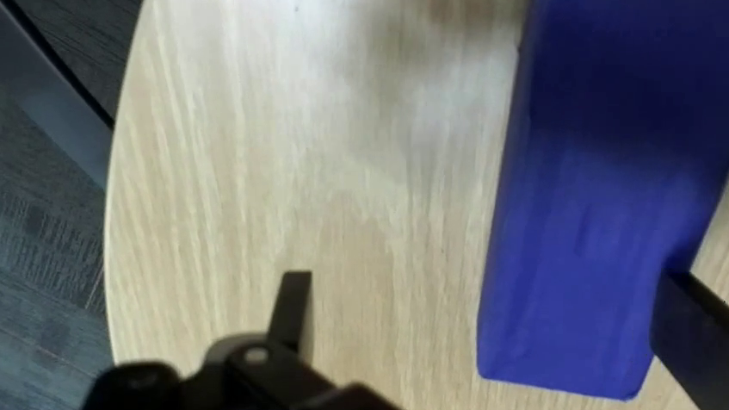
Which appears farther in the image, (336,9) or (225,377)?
(336,9)

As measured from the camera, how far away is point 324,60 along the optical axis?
18.7cm

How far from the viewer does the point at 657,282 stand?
0.551 feet

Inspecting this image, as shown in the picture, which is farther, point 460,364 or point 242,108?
point 460,364

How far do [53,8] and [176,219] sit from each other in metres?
0.955

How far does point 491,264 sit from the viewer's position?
0.184 metres

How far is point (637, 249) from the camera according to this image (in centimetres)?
16.4

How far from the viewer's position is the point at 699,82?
140 mm

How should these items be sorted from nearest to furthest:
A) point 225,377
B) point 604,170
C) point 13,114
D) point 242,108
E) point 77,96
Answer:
point 225,377, point 604,170, point 242,108, point 77,96, point 13,114

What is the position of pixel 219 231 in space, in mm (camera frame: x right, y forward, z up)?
(-52, 228, -10)

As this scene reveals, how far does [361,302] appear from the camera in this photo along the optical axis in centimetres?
23.6

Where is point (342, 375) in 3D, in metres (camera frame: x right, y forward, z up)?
(-0.009, 0.260, -0.071)

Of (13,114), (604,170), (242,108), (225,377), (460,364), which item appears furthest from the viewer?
(13,114)

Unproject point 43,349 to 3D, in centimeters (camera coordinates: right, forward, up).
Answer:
(-78.5, 153.3, -35.4)

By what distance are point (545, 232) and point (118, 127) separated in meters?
0.142

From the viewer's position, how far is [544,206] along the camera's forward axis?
0.532 ft

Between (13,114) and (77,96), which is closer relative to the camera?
(77,96)

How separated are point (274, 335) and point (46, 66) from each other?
0.792 ft

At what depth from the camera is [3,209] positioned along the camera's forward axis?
4.219 ft

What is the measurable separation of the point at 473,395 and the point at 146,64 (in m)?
0.174

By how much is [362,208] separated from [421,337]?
0.061m

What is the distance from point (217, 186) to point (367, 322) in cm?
7.7

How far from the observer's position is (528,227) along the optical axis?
0.546 feet
